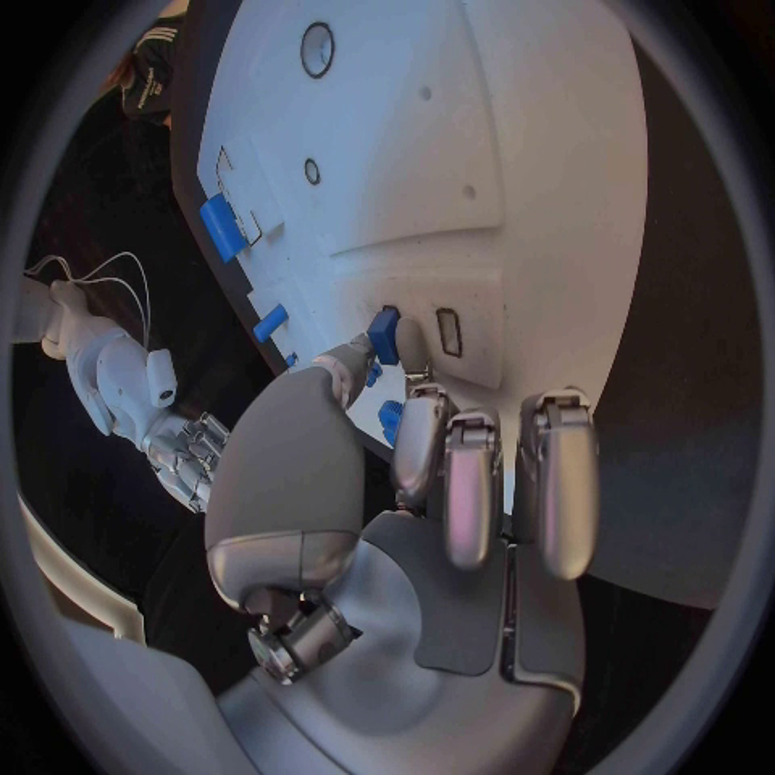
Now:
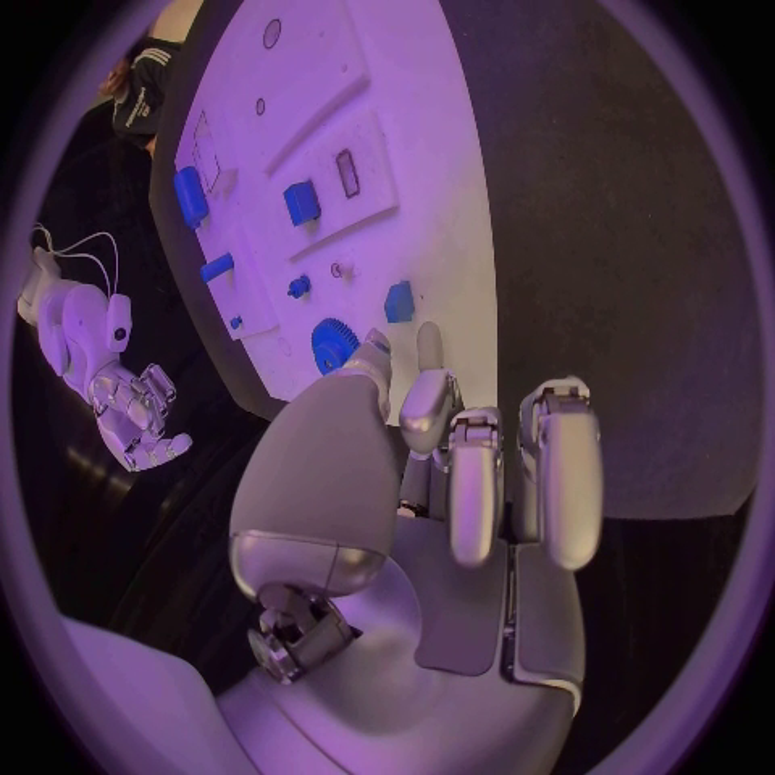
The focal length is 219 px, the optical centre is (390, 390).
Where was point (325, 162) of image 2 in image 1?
[418, 297]
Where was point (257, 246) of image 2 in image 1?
[316, 309]
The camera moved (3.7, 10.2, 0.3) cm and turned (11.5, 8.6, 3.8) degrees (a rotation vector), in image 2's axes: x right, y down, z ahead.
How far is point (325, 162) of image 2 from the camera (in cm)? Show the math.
In image 1: (418, 297)
Lens distortion: too large to triangulate
Depth ≈ 10.8 cm
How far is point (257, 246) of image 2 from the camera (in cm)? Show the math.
In image 1: (316, 309)
Lens distortion: too large to triangulate
Depth ≈ 18.1 cm
